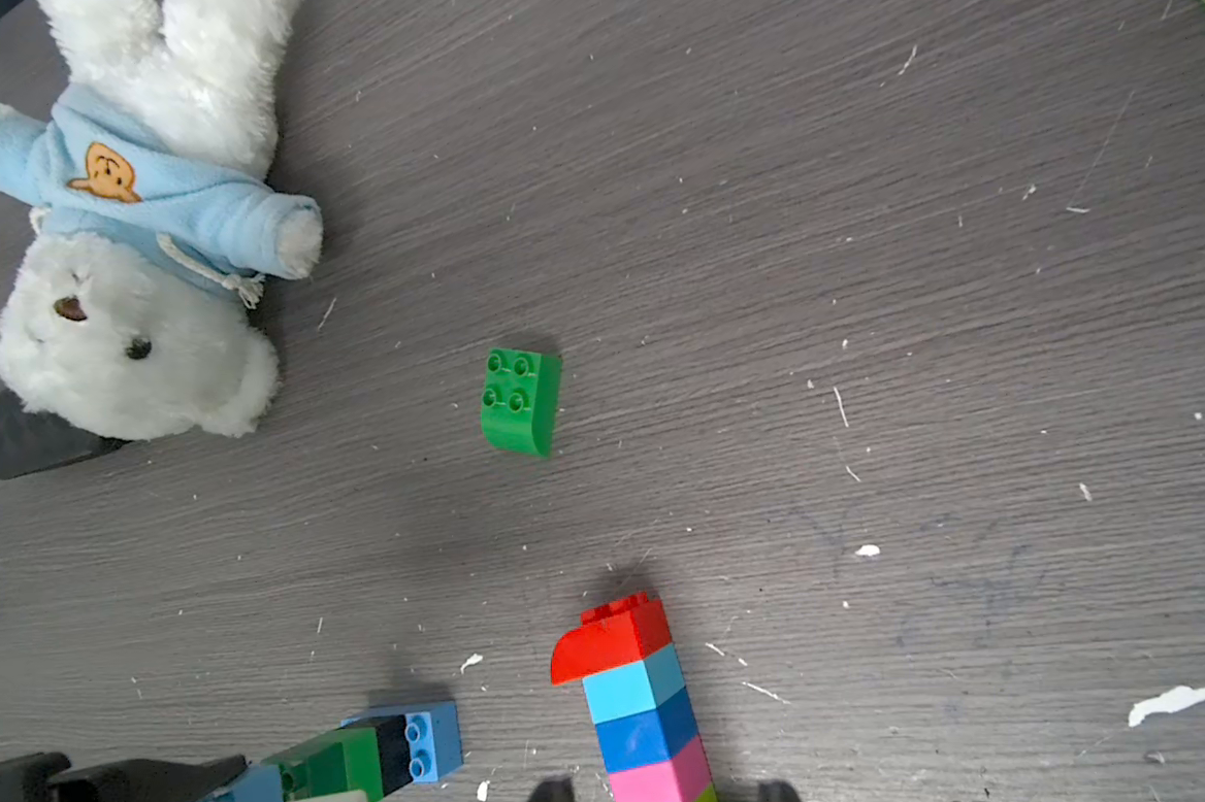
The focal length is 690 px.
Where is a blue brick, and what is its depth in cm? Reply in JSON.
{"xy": [641, 737], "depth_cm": 28.8}
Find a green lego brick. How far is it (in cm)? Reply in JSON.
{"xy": [523, 376], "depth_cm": 33.6}
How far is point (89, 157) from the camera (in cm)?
37.2
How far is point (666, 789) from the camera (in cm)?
28.2
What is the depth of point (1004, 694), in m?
0.262
